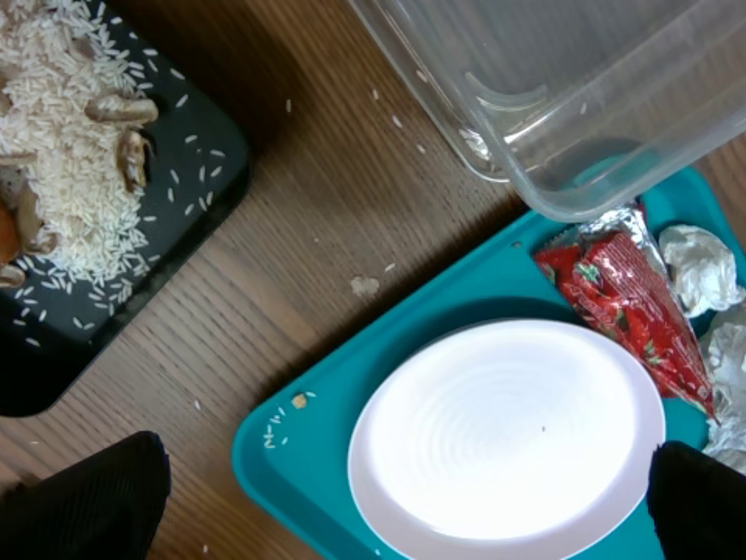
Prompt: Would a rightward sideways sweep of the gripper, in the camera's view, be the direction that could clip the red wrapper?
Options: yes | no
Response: yes

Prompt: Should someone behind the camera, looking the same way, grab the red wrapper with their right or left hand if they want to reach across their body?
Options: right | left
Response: left

